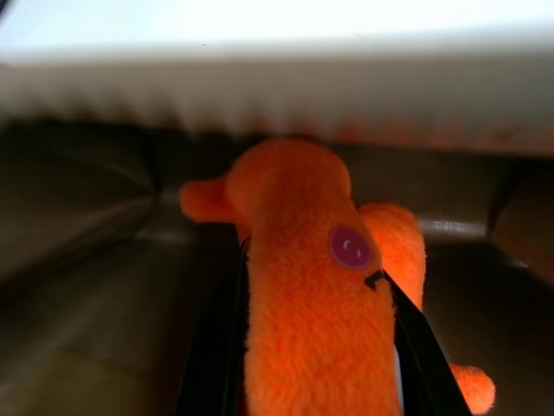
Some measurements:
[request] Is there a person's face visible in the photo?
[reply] No, there isn't.
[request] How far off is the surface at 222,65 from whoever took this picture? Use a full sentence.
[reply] The camera's distance to the surface at 222,65 comes out to 9.7 cm.
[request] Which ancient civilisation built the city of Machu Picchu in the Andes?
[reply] Machu Picchu was built by the Inca in the 15th century.
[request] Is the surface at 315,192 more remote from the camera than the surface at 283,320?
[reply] Yes.
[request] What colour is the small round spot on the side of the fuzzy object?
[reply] The round spot is purple.
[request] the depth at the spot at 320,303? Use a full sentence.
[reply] The image puts the spot at 320,303 at a depth of 6.8 cm.
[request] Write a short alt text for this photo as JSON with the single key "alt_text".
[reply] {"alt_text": "Close-up of a fuzzy plush toy between dark gripper fingers, with a pale surface across the top"}
